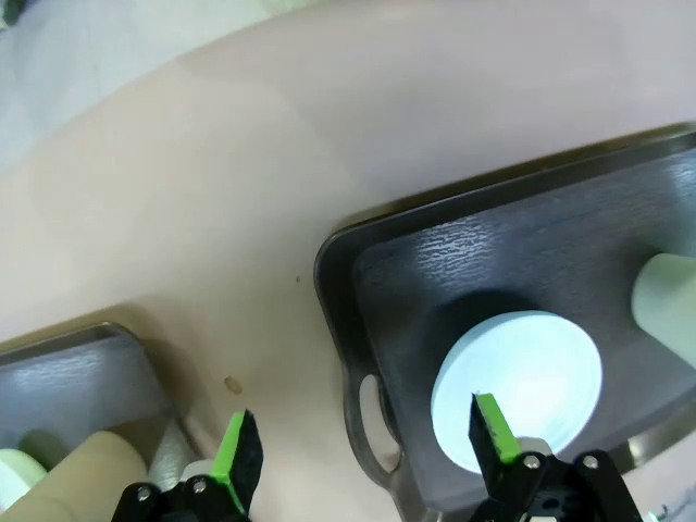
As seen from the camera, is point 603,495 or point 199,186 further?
point 199,186

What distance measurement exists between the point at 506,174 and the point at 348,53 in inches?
5.12

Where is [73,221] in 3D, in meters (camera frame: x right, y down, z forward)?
(-0.186, -0.033, 0.229)

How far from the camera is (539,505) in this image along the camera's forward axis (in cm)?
8.0

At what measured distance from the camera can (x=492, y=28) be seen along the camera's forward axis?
0.224m

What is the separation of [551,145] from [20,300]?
16.41 inches

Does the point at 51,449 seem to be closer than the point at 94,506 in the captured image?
No

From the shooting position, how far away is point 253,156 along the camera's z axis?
9.14 inches

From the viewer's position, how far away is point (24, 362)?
0.805 feet

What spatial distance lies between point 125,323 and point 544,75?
13.63 inches

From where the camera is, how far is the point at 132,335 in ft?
0.805

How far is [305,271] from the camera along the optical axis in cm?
24.8

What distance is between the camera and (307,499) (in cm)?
29.5

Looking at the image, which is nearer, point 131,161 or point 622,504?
point 622,504

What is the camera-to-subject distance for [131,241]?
237 mm

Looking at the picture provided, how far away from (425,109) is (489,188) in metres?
0.065

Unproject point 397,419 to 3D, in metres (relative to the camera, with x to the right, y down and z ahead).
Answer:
(0.039, 0.104, 0.260)

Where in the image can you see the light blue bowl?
(520, 382)
